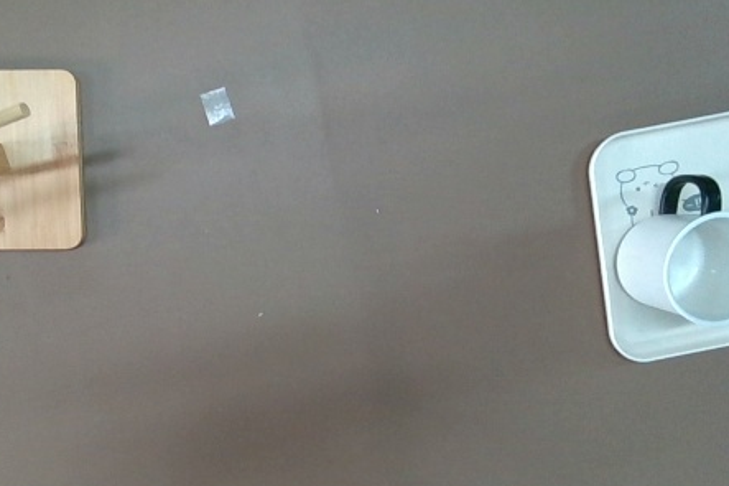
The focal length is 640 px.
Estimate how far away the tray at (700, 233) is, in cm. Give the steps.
Real span ≈ 22.1 cm
Edge pixels: (687, 120), (715, 349)
Span in pixels = √((715 - 687)² + (349 - 120)²) = 231 px
Depth = focal length · real span / span in pixels = 640 · 22.1 / 231 = 61.2 cm
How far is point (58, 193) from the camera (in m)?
0.581
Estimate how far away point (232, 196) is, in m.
0.590
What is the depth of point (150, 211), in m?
0.590
